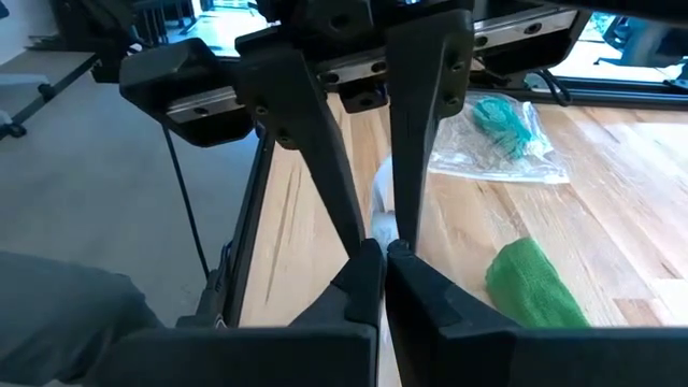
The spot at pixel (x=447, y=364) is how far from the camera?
Its depth is about 0.05 m.
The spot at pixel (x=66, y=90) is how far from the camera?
Its depth is about 1.97 m.
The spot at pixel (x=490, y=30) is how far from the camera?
Its depth is about 0.14 m.
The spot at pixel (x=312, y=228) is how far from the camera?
Its depth is about 0.34 m.
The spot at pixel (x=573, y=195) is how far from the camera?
Its depth is about 0.41 m.
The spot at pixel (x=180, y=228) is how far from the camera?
Its depth is about 1.28 m.
